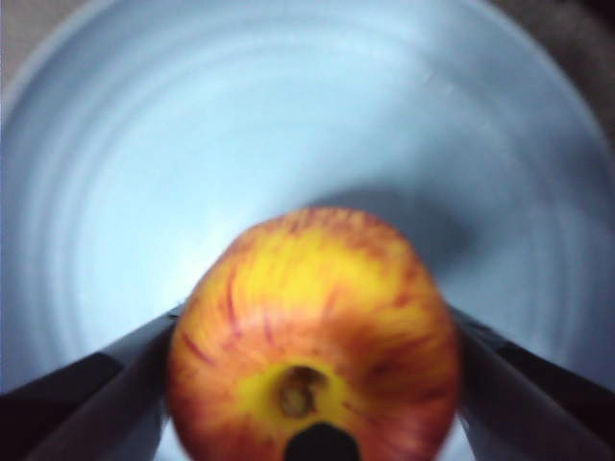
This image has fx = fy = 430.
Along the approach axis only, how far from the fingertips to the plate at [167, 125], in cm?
2.8 centimeters.

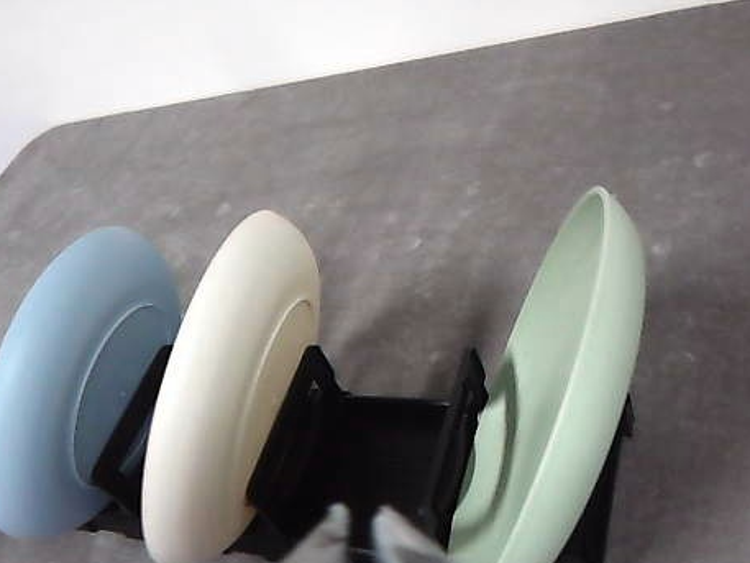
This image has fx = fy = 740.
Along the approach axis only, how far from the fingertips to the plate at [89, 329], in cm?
27.5 centimeters.

